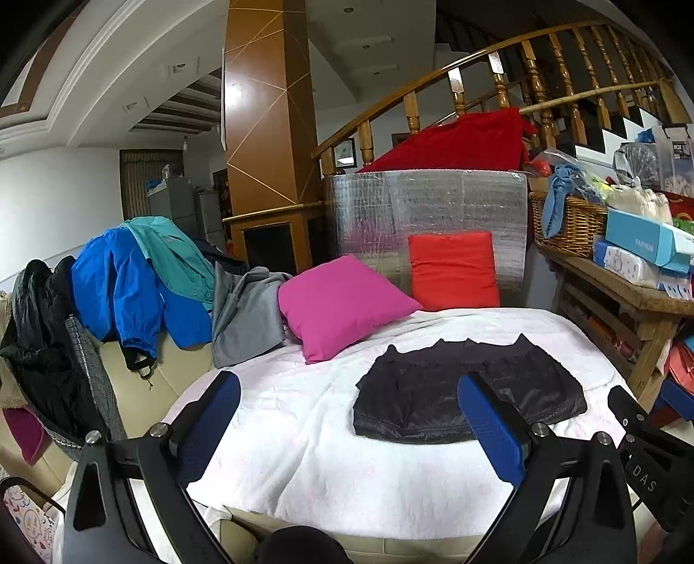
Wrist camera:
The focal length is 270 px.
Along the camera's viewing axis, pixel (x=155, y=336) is 21.6 in out.
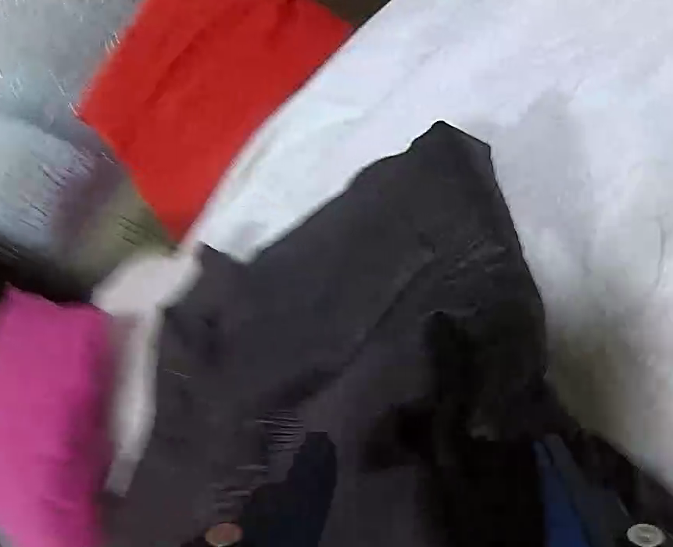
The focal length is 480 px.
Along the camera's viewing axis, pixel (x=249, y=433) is 10.2 in out.
